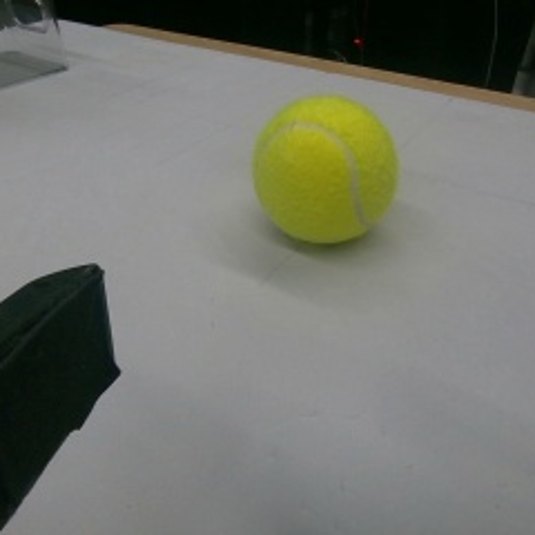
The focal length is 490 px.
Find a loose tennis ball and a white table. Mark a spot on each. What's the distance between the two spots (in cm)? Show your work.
Loose tennis ball: at (326, 168), depth ≈ 19.5 cm
White table: at (458, 368), depth ≈ 17.8 cm
Gap across the image ≈ 9.1 cm
Depth gap = 19.5 - 17.8 = 1.7 cm
Total distance = sqrt(gap across the image^2 + depth gap^2) = sqrt(9.1^2 + 1.7^2) = 9.3 cm
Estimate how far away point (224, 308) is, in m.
0.200
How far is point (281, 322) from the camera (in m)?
0.194
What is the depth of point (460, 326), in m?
0.195
